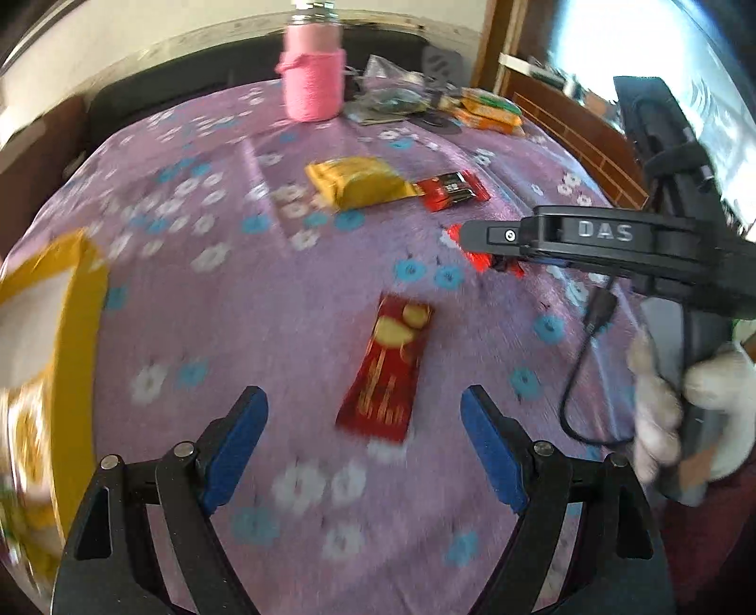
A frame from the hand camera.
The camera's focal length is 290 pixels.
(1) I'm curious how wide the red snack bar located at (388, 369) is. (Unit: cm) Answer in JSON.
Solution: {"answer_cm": 3.0}
